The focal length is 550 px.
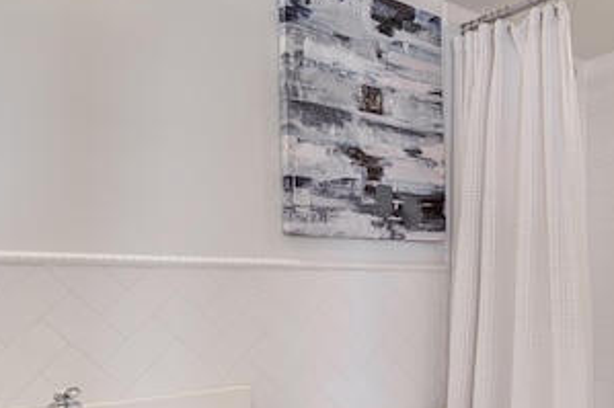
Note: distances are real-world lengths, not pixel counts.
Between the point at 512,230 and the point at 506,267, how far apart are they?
0.38ft

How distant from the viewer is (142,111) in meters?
1.32

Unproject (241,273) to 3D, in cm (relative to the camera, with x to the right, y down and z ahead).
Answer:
(-15, 18, 139)

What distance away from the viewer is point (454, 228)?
1773 mm

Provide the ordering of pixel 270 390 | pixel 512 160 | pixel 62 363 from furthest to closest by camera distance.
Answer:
pixel 512 160 → pixel 270 390 → pixel 62 363

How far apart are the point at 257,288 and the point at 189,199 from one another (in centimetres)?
26

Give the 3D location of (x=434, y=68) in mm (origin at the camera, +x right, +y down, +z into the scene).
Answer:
(418, -426, 1799)

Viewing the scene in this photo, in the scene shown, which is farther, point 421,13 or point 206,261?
point 421,13

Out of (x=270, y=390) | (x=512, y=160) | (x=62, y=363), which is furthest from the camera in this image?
(x=512, y=160)

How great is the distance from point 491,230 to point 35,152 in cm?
116

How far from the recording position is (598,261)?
2.11 metres

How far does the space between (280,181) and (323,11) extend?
1.58 feet

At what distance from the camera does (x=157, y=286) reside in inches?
50.6

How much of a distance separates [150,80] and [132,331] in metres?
0.55

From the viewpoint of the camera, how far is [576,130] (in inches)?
57.9

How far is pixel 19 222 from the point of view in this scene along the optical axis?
3.87 ft

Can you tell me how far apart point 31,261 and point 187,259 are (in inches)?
11.8

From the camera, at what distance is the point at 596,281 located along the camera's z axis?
2.10 metres

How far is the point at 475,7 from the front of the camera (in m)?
1.92

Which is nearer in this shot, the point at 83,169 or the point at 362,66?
the point at 83,169

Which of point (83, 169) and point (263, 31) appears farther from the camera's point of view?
point (263, 31)

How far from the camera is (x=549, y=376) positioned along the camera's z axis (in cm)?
143

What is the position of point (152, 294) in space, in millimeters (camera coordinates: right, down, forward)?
(-328, 207, 1277)
